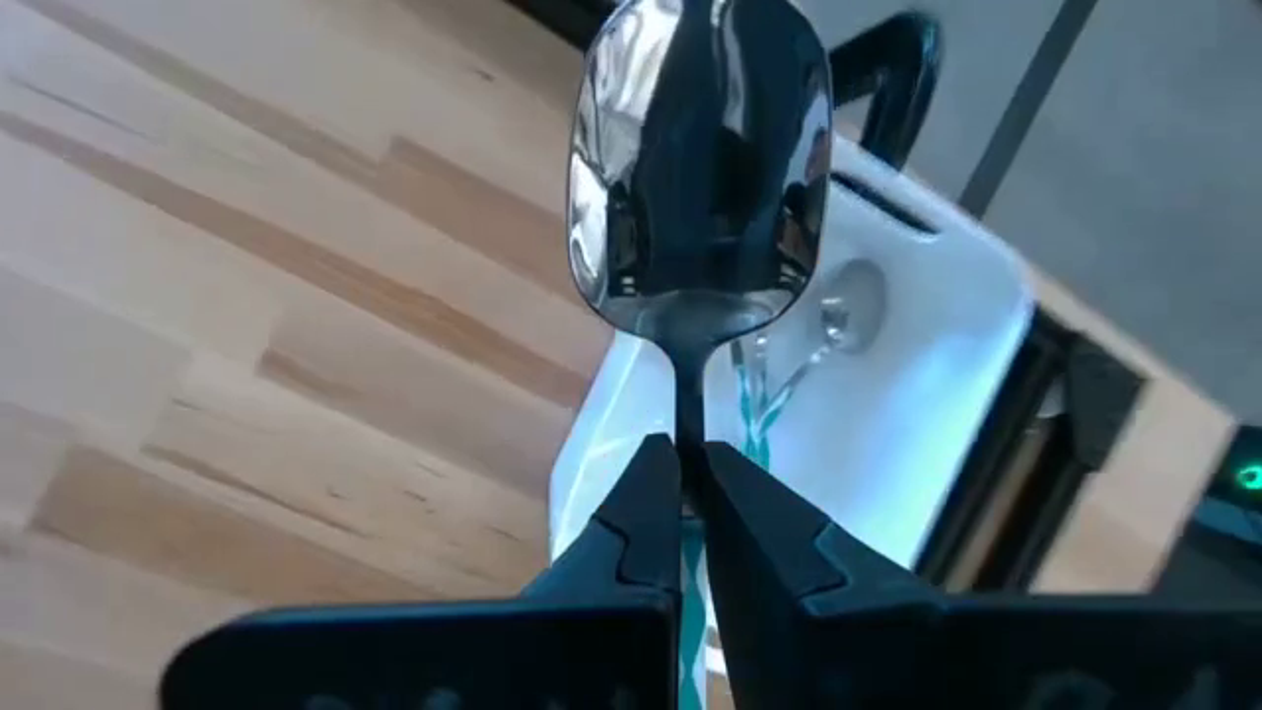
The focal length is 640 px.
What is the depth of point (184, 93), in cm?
24.7
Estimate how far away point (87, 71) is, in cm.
23.9
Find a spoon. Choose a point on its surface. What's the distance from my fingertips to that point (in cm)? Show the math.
Where the fingertips would meet: at (705, 464), depth ≈ 10.9 cm
Spoon: at (702, 117), depth ≈ 9.2 cm
Forward = object depth - fingertip depth = 9.2 - 10.9 = -1.7 cm
Right of the fingertips ≈ -0.2 cm
Down from the fingertips ≈ -5.2 cm
Distance = sqrt(forward^2 + right^2 + down^2) = sqrt((-1.7)^2 + (-0.2)^2 + (-5.2)^2) = 5.5 cm
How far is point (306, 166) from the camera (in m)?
0.262
